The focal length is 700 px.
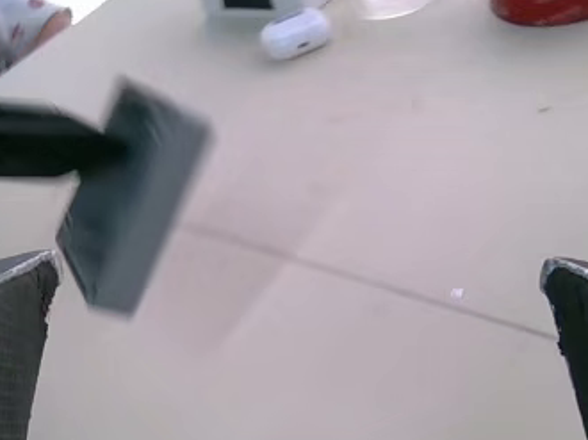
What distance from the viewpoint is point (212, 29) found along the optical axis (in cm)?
64.1

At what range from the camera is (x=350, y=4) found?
58.3cm

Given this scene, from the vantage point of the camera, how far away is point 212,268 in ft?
1.218

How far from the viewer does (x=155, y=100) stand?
266mm

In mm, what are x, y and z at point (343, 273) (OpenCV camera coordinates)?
(23, 27, 339)

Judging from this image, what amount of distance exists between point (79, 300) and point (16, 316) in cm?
31.4

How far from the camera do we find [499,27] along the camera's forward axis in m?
0.480

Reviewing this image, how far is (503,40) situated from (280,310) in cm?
25.4

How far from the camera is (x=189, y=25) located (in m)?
0.664

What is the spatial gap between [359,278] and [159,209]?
108mm

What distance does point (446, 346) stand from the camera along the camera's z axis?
287mm

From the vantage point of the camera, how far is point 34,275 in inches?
3.60

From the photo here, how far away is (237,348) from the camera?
0.319 metres

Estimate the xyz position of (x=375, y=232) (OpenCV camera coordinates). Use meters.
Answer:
(0.040, 0.007, 0.354)

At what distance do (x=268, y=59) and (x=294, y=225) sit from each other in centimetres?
22.2

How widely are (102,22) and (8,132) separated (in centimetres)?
55.8

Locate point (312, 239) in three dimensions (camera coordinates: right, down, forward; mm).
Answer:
(9, 11, 365)

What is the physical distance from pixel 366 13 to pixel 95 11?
37.9 centimetres
